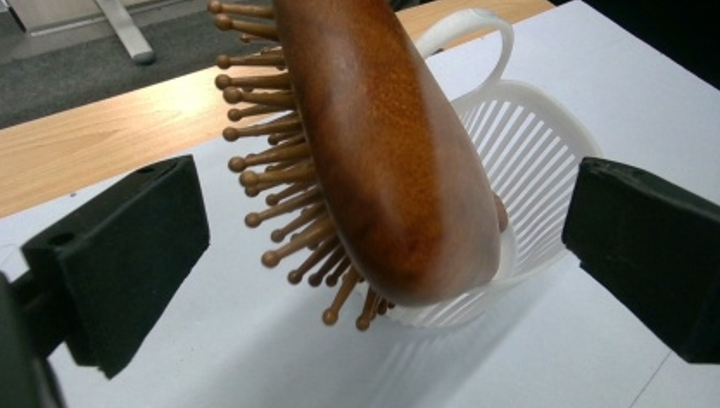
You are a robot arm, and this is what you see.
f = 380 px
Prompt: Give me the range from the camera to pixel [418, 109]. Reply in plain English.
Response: The z-distance from the camera to pixel [418, 109] is 0.061 meters.

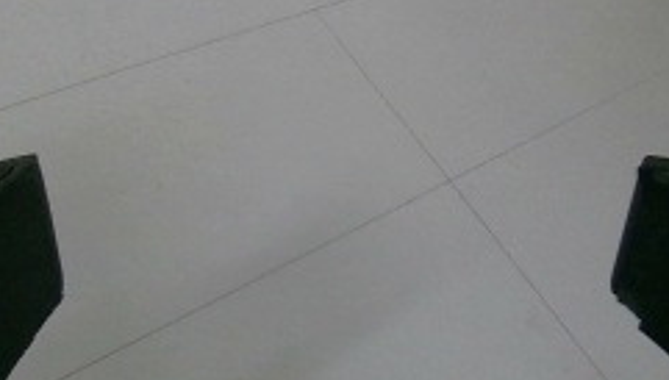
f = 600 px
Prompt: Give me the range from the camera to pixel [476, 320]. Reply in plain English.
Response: The z-distance from the camera to pixel [476, 320] is 0.199 meters.

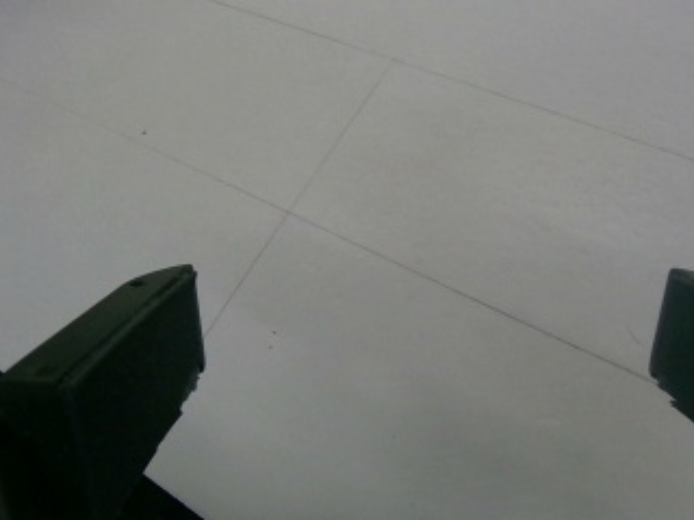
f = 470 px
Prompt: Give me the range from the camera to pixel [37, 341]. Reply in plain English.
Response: The z-distance from the camera to pixel [37, 341] is 0.197 meters.

